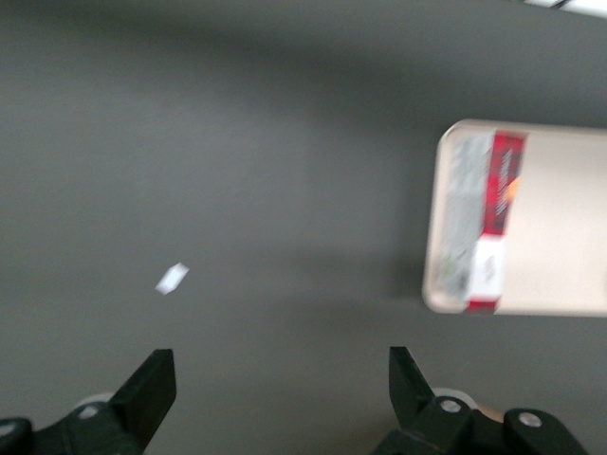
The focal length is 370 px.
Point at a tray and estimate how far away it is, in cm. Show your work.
Pixel: (559, 245)
Endpoints: (514, 314), (518, 125)
Size in the image = √((518 − 514)² + (314 − 125)²) = 189 px
True size ≈ 27.9 cm
Distance from the camera = focal length × true size / size in the image = 370 × 27.9 / 189 = 54.6 cm
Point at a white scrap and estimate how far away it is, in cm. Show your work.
Pixel: (172, 279)
Endpoints: (160, 293), (182, 265)
Size in the image = √((182 − 160)² + (293 − 265)²) = 36 px
True size ≈ 5.0 cm
Distance from the camera = focal length × true size / size in the image = 370 × 5.0 / 36 = 51.4 cm
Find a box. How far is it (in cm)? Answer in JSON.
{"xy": [493, 218], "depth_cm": 46.4}
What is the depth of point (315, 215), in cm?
50.8
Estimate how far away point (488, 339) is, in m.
0.56
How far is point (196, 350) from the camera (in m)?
0.52
